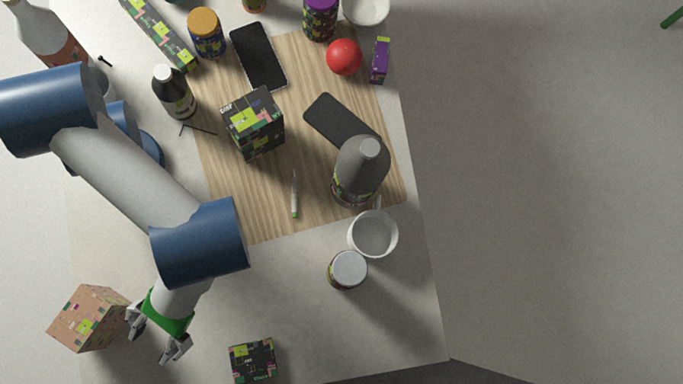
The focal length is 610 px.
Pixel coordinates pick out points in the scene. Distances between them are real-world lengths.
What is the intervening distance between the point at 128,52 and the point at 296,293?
1.974ft

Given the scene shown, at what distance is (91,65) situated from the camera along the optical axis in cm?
121.3

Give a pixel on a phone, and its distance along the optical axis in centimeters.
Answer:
(258, 57), 125.6 centimeters

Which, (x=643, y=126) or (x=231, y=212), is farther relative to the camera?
(x=643, y=126)

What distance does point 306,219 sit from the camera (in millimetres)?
1206

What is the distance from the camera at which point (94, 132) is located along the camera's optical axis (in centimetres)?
78.2

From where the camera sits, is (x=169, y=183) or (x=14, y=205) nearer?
(x=169, y=183)

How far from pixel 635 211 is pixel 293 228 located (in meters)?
1.23

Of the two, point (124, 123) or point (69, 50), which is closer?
point (124, 123)

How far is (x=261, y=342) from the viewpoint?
1129 mm

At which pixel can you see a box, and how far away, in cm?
(379, 60), 120.8 cm

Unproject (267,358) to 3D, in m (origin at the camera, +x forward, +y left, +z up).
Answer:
(1.125, 0.138, -0.309)

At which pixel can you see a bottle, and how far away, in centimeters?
(174, 92), 109.4 centimeters

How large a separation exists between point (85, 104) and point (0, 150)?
1.23 m

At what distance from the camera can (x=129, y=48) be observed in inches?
49.20

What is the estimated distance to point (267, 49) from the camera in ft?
4.14

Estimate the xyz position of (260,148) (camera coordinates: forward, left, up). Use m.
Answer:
(1.167, 0.156, 0.084)

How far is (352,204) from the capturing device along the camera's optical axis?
1163 mm

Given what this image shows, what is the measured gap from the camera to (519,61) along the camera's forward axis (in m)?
1.97

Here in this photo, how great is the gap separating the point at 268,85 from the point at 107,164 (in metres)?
0.52
